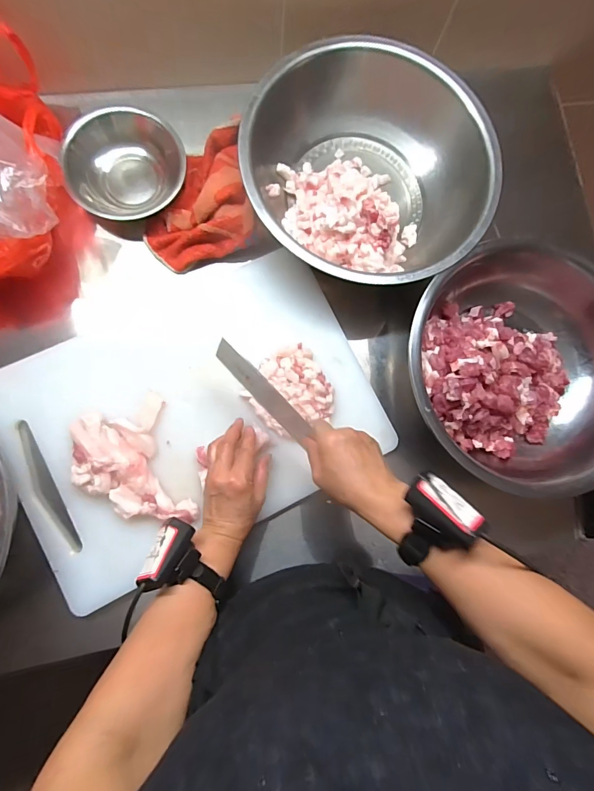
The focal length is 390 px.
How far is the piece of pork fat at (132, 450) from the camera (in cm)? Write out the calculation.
Endpoints: (151, 393), (151, 518)
Physical size ≈ 16.0 cm
Apparent size = 518 - 393 = 125 px
Depth = focal length · physical size / apparent size = 390 · 16.0 / 125 = 49.9 cm
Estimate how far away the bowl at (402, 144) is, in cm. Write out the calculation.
Endpoints: (238, 159), (502, 159)
Physical size ≈ 38.1 cm
Apparent size = 502 - 238 = 264 px
Depth = focal length · physical size / apparent size = 390 · 38.1 / 264 = 56.3 cm
